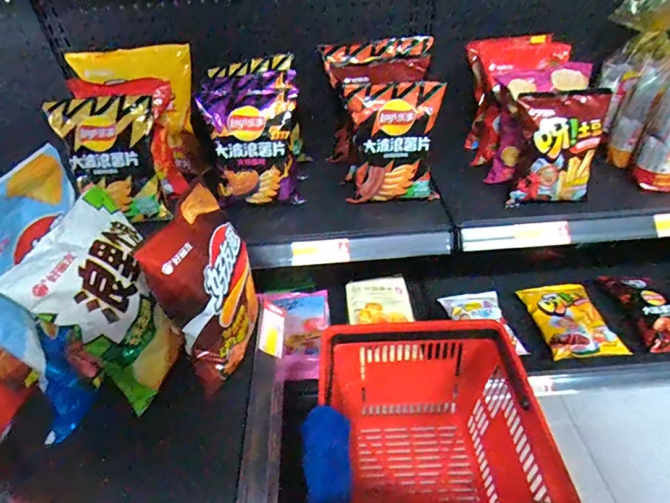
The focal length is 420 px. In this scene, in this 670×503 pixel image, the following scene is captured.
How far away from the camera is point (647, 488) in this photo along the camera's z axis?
811mm

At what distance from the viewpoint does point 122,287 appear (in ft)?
1.486

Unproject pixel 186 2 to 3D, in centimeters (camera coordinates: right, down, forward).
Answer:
(-26.8, -44.8, 76.5)

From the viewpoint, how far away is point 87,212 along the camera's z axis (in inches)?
18.34

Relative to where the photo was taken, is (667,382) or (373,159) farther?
(667,382)

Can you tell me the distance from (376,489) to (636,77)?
922 millimetres

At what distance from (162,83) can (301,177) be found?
292 millimetres

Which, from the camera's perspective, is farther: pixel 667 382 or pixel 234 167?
pixel 667 382

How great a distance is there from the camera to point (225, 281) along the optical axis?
46.8cm

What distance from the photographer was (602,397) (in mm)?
834

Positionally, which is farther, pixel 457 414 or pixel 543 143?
pixel 457 414

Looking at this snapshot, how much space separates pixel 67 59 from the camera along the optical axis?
2.530ft

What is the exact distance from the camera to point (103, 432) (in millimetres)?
471

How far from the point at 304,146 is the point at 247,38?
227 mm

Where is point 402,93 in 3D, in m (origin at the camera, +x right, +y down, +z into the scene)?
(0.108, -0.251, 0.675)

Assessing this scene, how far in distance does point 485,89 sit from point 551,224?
0.303m

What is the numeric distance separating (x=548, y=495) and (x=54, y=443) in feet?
1.942

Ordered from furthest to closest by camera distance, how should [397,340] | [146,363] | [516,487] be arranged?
[397,340]
[516,487]
[146,363]

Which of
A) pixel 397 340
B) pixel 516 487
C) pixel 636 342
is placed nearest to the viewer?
pixel 516 487

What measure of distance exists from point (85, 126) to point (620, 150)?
94.5cm

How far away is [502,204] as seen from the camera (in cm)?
74.0

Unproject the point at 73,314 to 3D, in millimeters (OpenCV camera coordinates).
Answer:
(-253, 61, 412)

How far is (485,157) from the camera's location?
0.826 meters
